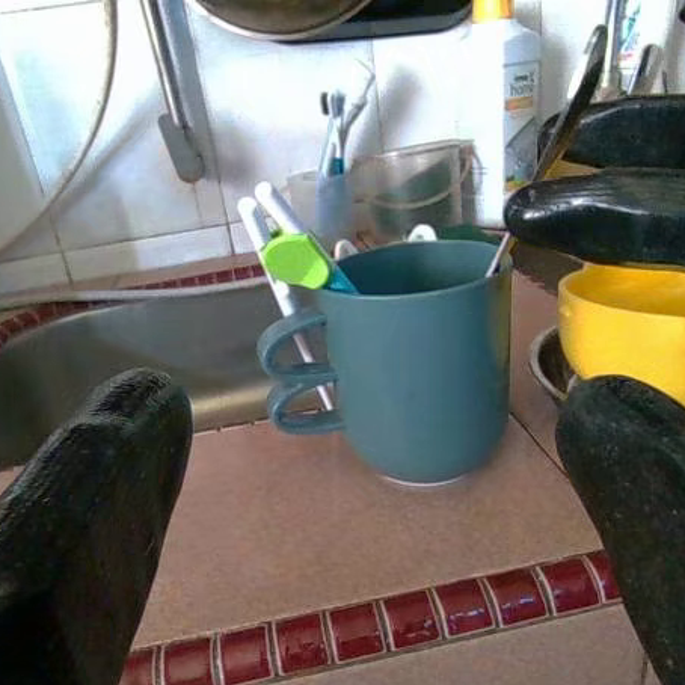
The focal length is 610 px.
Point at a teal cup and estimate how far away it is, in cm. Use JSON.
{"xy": [415, 365], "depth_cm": 24.0}
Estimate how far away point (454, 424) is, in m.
0.258
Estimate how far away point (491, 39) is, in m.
0.588
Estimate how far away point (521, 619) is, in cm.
21.5
